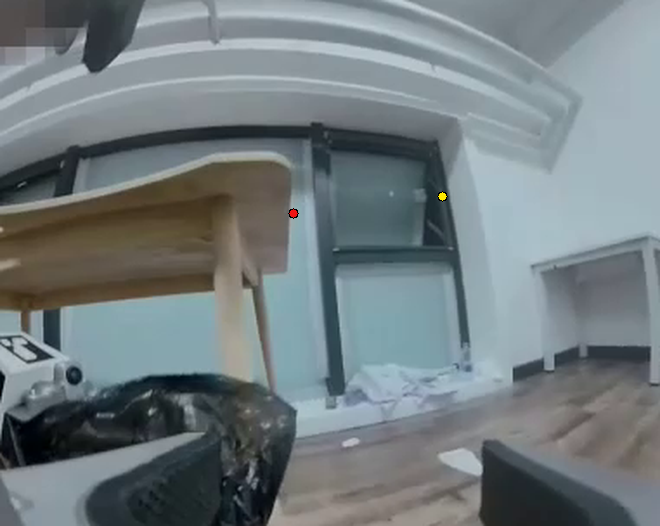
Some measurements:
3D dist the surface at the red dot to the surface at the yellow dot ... 1.1 meters
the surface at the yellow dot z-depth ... 1.9 meters
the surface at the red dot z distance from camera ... 1.7 meters
